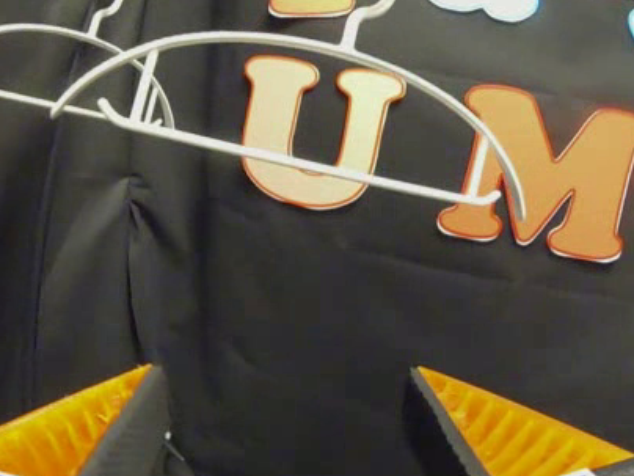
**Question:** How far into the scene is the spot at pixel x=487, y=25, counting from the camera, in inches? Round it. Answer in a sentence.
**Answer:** The spot at pixel x=487, y=25 lies at roughly 28 in from the camera.

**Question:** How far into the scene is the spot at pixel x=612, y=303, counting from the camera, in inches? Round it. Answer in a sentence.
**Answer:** The spot at pixel x=612, y=303 lies at roughly 28 in from the camera.

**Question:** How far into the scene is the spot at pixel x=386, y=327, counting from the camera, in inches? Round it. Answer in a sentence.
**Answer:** The spot at pixel x=386, y=327 lies at roughly 33 in from the camera.

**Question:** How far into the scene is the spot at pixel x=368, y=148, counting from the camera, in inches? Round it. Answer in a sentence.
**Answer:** The spot at pixel x=368, y=148 lies at roughly 31 in from the camera.

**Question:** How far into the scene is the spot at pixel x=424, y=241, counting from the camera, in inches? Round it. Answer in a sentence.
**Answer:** The spot at pixel x=424, y=241 lies at roughly 31 in from the camera.

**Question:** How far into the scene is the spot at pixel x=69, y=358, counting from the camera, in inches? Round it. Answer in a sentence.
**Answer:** The spot at pixel x=69, y=358 lies at roughly 36 in from the camera.

